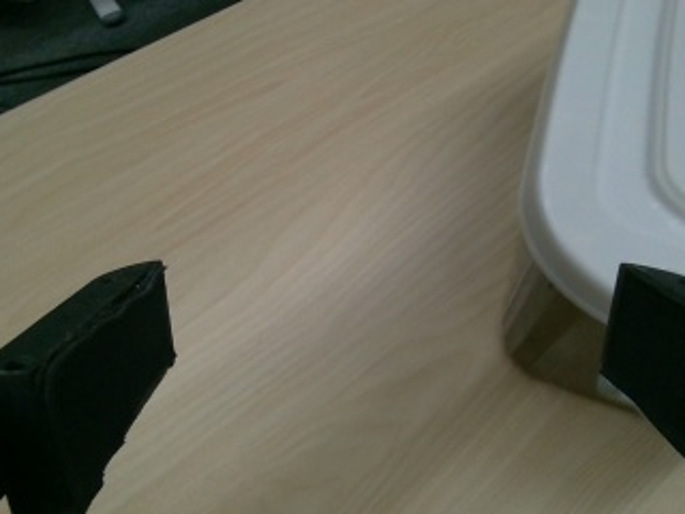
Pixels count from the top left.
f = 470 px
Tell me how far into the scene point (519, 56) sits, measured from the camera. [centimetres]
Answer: About 37 centimetres.
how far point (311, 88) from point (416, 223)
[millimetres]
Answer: About 147 millimetres.
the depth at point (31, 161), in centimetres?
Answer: About 34 centimetres.
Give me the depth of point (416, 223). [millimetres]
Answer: About 297 millimetres.
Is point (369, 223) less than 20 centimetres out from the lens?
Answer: No.
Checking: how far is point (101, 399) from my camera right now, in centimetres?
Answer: About 7 centimetres.
